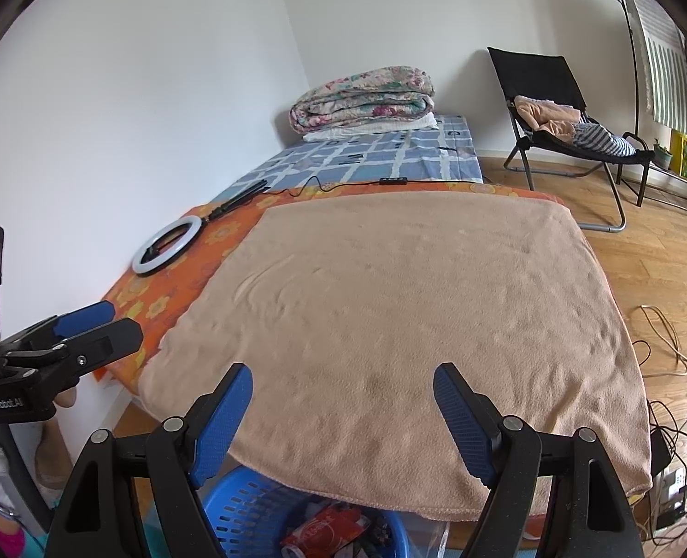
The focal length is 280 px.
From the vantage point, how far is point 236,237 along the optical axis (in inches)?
24.23

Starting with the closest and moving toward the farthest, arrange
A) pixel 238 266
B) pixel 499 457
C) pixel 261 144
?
pixel 499 457 < pixel 238 266 < pixel 261 144

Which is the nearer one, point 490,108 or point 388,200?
point 388,200

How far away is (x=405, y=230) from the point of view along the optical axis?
460 mm

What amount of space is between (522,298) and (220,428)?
0.348 meters

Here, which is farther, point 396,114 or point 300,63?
point 300,63

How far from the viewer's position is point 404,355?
28.4 centimetres

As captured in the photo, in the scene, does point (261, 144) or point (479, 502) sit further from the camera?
point (261, 144)

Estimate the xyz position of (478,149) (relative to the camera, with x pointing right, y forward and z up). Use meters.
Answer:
(0.861, 1.529, 0.838)

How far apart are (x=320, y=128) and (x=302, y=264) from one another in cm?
112.0

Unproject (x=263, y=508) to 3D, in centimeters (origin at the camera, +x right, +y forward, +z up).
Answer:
(-12.0, 30.7, -34.0)

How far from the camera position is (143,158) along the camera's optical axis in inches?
27.76

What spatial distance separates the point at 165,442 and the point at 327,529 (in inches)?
17.05

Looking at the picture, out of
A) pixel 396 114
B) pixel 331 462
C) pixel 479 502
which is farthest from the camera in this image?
pixel 396 114

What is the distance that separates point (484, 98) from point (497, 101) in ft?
0.279

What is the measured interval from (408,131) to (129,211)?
117.7 centimetres

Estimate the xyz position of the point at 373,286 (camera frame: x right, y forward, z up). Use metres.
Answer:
(0.040, 0.374, -0.010)

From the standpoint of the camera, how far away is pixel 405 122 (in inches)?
46.44

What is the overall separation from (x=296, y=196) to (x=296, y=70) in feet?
4.445

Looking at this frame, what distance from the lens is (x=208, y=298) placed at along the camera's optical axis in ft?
1.445

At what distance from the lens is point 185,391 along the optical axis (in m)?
0.301

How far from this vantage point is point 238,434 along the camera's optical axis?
9.68 inches

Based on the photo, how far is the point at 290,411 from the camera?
262 millimetres
